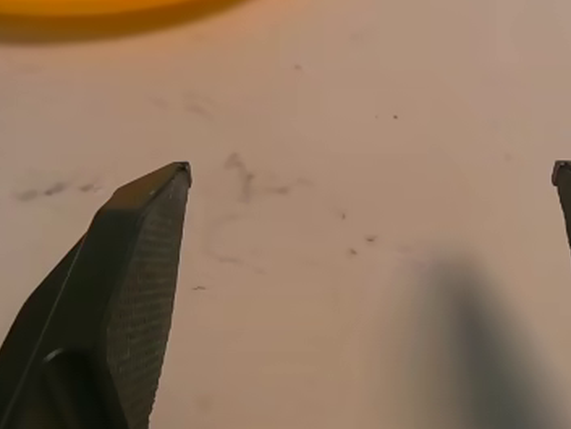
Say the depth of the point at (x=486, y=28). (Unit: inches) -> 9
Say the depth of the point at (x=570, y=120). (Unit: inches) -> 8
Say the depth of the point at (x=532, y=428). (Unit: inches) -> 5
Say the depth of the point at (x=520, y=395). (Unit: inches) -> 5
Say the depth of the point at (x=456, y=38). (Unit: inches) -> 9
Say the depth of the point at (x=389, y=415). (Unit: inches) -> 5
